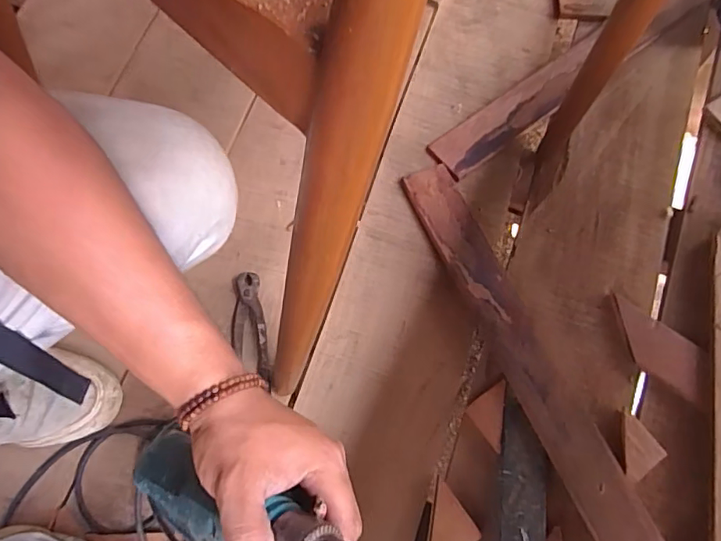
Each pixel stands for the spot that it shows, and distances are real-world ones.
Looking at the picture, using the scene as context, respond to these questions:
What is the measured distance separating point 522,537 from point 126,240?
0.489 meters

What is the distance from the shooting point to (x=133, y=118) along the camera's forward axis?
389mm

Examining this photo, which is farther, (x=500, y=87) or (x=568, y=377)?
(x=500, y=87)

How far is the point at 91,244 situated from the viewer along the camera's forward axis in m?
0.298

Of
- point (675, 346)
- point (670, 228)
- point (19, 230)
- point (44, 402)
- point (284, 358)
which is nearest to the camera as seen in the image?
point (19, 230)

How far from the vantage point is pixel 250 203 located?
71.4cm

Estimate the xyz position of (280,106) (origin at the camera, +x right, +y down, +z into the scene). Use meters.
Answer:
(-0.045, -0.090, 0.303)

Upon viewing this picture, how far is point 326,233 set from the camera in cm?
34.1

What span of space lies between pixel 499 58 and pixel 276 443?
0.711m

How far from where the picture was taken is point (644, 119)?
2.474ft

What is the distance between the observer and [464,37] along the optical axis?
82.7cm

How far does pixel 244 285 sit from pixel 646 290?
50.8 cm

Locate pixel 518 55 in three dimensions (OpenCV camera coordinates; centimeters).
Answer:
(23.5, -31.6, 80.9)

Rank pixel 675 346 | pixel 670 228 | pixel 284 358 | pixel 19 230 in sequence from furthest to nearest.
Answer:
pixel 670 228 → pixel 675 346 → pixel 284 358 → pixel 19 230

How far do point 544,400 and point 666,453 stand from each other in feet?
0.496

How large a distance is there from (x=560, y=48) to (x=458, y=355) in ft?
1.651

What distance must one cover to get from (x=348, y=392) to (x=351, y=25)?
457 mm

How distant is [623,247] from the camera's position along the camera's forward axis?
688 millimetres

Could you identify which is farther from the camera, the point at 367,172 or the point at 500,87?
the point at 500,87

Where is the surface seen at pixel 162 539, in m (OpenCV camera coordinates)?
(-0.213, 0.289, 0.538)

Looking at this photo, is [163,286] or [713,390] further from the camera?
[713,390]

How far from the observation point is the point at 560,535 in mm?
540

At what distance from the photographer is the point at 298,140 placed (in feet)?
2.472
